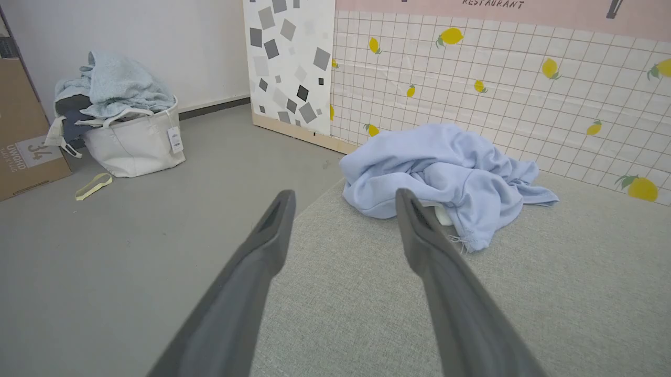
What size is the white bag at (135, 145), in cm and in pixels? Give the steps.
True size ≈ 25.8 cm
Edges: (127, 109), (142, 174)
Size in pixels = √((142 − 127)² + (174 − 109)²) = 67 px
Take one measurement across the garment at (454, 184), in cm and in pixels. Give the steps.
True size ≈ 21.7 cm
Edges: (356, 150), (521, 208)
Size in pixels = √((521 − 356)² + (208 − 150)²) = 175 px
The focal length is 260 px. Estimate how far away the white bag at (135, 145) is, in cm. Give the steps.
Depth = focal length × true size ÷ size in pixels = 260 × 25.8 ÷ 67 = 100.1 cm
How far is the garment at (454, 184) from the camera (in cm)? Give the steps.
Depth = focal length × true size ÷ size in pixels = 260 × 21.7 ÷ 175 = 32.2 cm
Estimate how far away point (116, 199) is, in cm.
87.6
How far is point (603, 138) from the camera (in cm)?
70.7
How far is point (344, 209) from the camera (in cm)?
32.8
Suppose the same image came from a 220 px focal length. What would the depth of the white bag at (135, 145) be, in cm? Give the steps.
Depth = focal length × true size ÷ size in pixels = 220 × 25.8 ÷ 67 = 84.7 cm
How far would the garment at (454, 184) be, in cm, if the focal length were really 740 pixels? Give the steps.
Depth = focal length × true size ÷ size in pixels = 740 × 21.7 ÷ 175 = 91.8 cm
